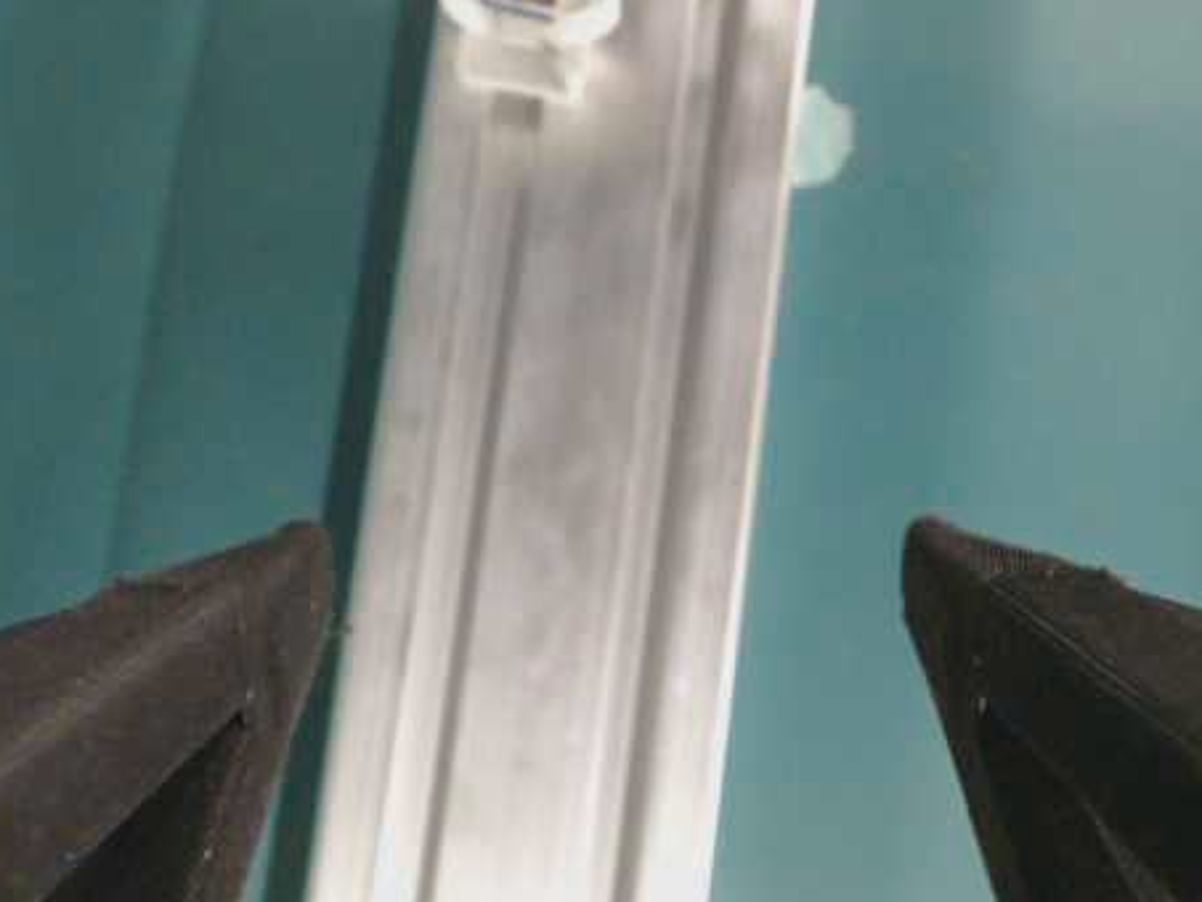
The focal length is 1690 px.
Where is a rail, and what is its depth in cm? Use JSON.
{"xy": [563, 648], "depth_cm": 25.8}
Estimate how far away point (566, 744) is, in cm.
25.7
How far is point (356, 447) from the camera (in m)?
0.284
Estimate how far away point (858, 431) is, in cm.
29.3
